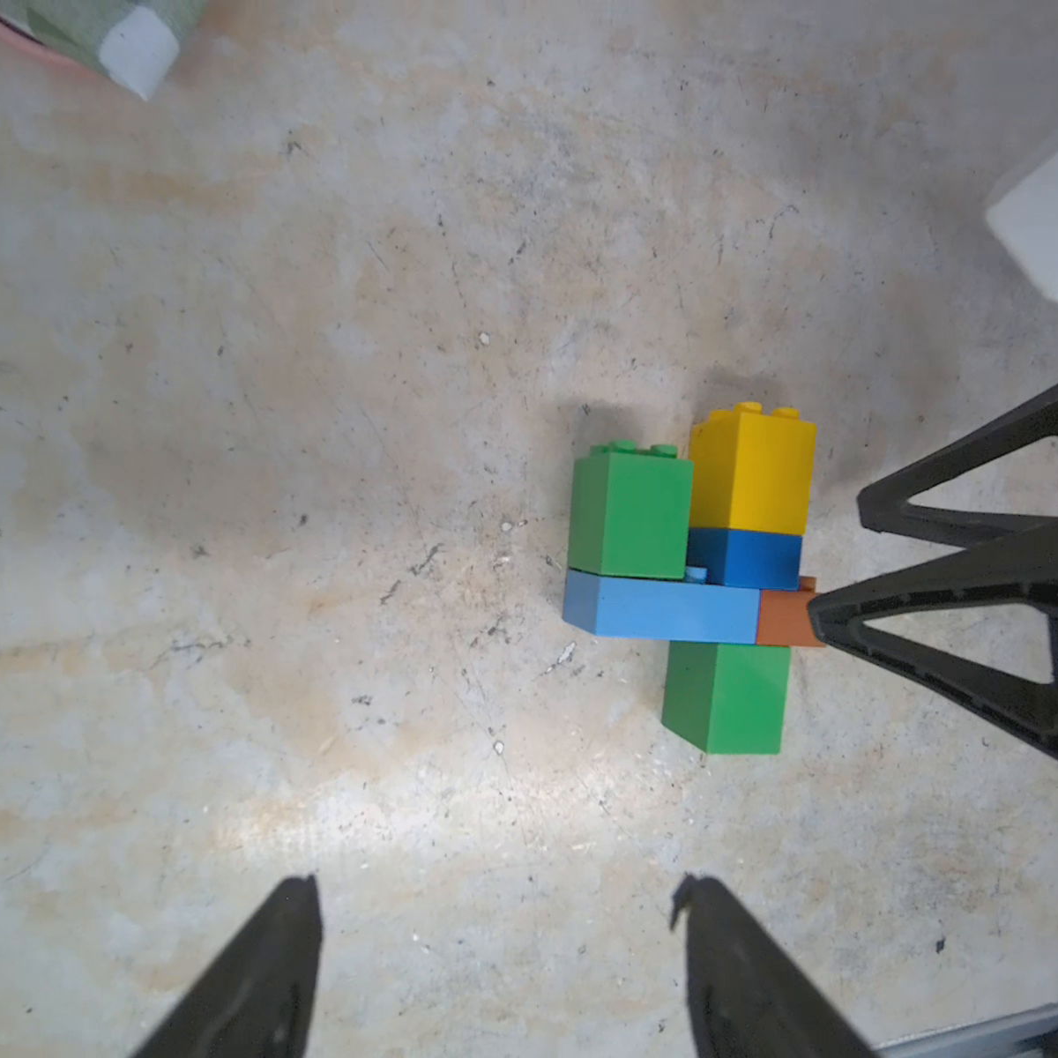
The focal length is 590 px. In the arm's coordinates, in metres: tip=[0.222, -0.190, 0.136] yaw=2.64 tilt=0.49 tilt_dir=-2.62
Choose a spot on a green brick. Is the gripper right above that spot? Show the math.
Green brick: pixel (724, 692)
Where the gripper would land: (388, 685)
Gap right in the picture ≈ 0.111 m
Gap up in the picture ≈ -0.001 m
Picture right, in the arm's axes = (cos(yaw), sin(yaw)) = (cos(2.64), sin(2.64)) = (-0.877, 0.481)
Picture up, in the arm's axes = (-sin(yaw), cos(yaw)) = (-0.481, -0.877)
Move = gap right * picture right + gap up * picture up = 0.111 * (-0.877, 0.481) + (-0.001) * (-0.481, -0.877) = (-0.097, 0.054) m
Target = tip + move = (0.222, -0.190) + (-0.097, 0.054) = (0.125, -0.136) m
Distance to move = sqrt((-0.097)^2 + 0.054^2) = 0.111 m
Lined up (within 0.02 m)? 0.111 >= 0.02, so no
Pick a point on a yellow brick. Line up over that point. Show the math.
Yellow brick: pixel (754, 453)
Where the gripper would land: (388, 685)
Gap right in the picture ≈ 0.118 m
Gap up in the picture ≈ 0.076 m
Picture right, in the arm's axes = (cos(yaw), sin(yaw)) = (cos(2.64), sin(2.64)) = (-0.877, 0.481)
Picture up, in the arm's axes = (-sin(yaw), cos(yaw)) = (-0.481, -0.877)
Move = gap right * picture right + gap up * picture up = 0.118 * (-0.877, 0.481) + 0.076 * (-0.481, -0.877) = (-0.140, -0.010) m
Target = tip + move = (0.222, -0.190) + (-0.140, -0.010) = (0.082, -0.200) m
Distance to move = sqrt((-0.140)^2 + (-0.010)^2) = 0.140 m
Lined up before moving (within 0.02 m)? 0.140 >= 0.02, so no
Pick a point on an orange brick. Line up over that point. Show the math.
Orange brick: pixel (783, 619)
Where the gripper would land: (388, 685)
Gap right in the picture ≈ 0.130 m
Gap up in the picture ≈ 0.023 m
Picture right, in the arm's axes = (cos(yaw), sin(yaw)) = (cos(2.64), sin(2.64)) = (-0.877, 0.481)
Picture up, in the arm's axes = (-sin(yaw), cos(yaw)) = (-0.481, -0.877)
Move = gap right * picture right + gap up * picture up = 0.130 * (-0.877, 0.481) + 0.023 * (-0.481, -0.877) = (-0.125, 0.042) m
Target = tip + move = (0.222, -0.190) + (-0.125, 0.042) = (0.097, -0.148) m
Distance to move = sqrt((-0.125)^2 + 0.042^2) = 0.132 m
Lined up before moving (within 0.02 m)? 0.132 >= 0.02, so no
